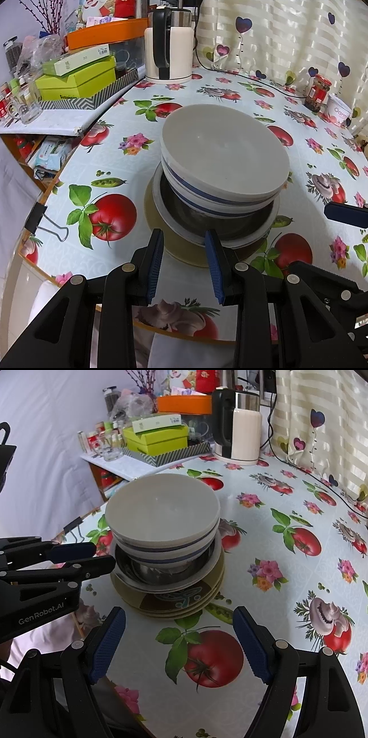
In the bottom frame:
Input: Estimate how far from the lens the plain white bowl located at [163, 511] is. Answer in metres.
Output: approximately 0.158 m
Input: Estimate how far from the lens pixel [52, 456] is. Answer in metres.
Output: approximately 0.666 m
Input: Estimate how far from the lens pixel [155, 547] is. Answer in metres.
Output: approximately 0.131 m
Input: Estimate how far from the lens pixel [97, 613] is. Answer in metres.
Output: approximately 0.203 m
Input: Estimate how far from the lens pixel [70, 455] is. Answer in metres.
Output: approximately 0.745 m
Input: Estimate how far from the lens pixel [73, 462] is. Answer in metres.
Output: approximately 0.780 m
